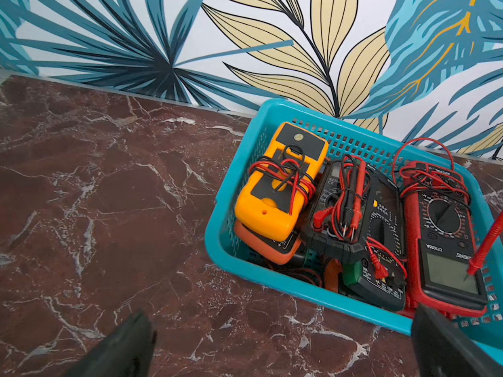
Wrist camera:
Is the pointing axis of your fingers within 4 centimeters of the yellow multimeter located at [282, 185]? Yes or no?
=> No.
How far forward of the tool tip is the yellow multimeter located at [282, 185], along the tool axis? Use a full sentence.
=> In the gripper's forward direction, the gap from the tips to the yellow multimeter located at [282, 185] measures 18.8 centimeters.
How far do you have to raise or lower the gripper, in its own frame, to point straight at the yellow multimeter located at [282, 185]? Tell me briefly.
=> Move 6.1 centimeters down.
